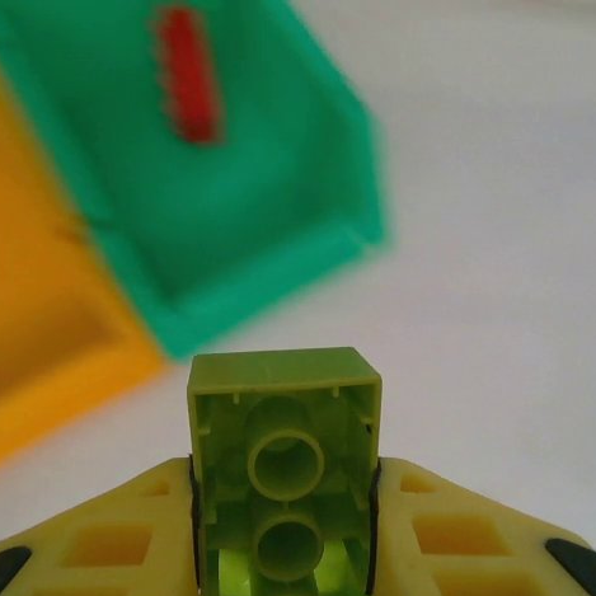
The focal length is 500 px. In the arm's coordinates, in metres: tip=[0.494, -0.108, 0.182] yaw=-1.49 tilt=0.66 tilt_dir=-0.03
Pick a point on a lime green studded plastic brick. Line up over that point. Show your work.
Lime green studded plastic brick: pixel (284, 432)
Where the gripper would land: (287, 490)
Gap right in the image ~ -0.001 m
Gap up in the image ~ 0.011 m
Image right, in the arm's axes = (cos(yaw), sin(yaw)) = (cos(-1.49), sin(-1.49)) = (0.081, -0.997)
Image up, in the arm's axes = (-sin(yaw), cos(yaw)) = (0.997, 0.081)
Move = gap right * image right + gap up * image up = -0.001 * (0.081, -0.997) + 0.011 * (0.997, 0.081) = (0.011, 0.002) m
Goal = tip + move = (0.494, -0.108) + (0.011, 0.002) = (0.505, -0.106) m
Distance to move = sqrt(0.011**2 + 0.002**2) = 0.011 m
Lined up before moving (within 0.02 m)? 0.011 < 0.02, so yes
